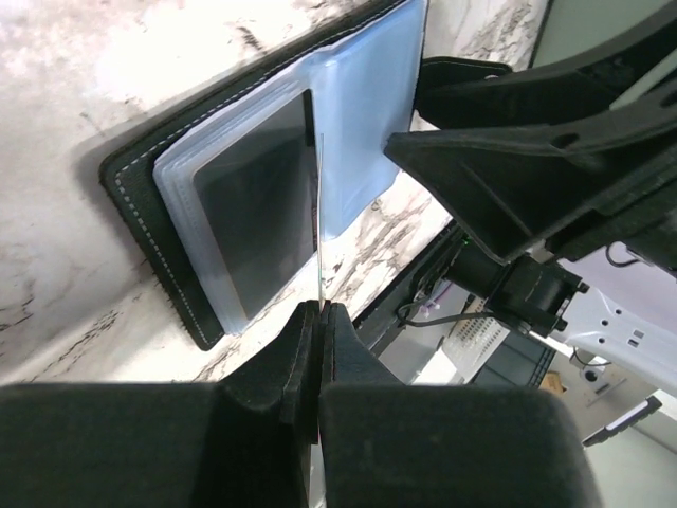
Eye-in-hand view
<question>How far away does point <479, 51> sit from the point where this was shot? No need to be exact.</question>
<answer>Approximately 27cm.</answer>
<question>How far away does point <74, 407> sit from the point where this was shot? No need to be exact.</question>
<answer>Approximately 3cm.</answer>
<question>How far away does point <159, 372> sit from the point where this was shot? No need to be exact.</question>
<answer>Approximately 17cm.</answer>
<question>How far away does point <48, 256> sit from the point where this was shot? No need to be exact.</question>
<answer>Approximately 11cm.</answer>
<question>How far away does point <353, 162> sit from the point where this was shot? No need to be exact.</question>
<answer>Approximately 19cm.</answer>
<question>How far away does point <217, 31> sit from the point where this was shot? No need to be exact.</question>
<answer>Approximately 11cm.</answer>
